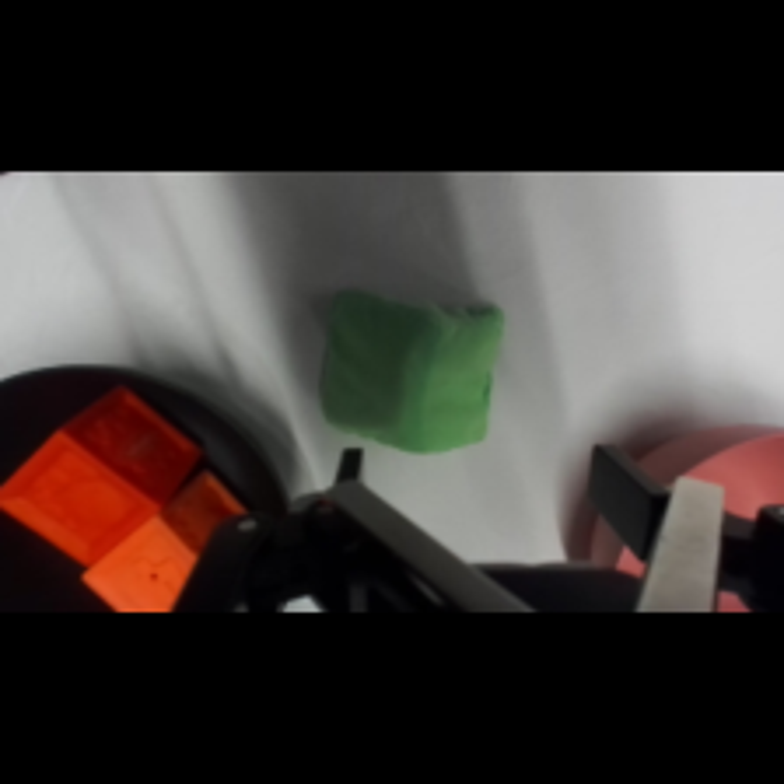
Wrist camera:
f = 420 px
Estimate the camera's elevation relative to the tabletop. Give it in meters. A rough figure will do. Roughly 0.25 m
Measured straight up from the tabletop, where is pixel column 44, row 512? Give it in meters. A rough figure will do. Roughly 0.06 m
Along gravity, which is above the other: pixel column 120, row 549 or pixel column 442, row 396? Pixel column 120, row 549
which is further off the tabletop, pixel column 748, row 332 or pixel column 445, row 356 Pixel column 445, row 356
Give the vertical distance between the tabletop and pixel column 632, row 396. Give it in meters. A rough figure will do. Roughly 0.00 m
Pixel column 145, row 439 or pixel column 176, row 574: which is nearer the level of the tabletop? Pixel column 145, row 439
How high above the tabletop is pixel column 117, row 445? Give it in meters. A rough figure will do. Roughly 0.05 m
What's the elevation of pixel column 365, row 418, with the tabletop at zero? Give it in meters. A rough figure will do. Roughly 0.03 m
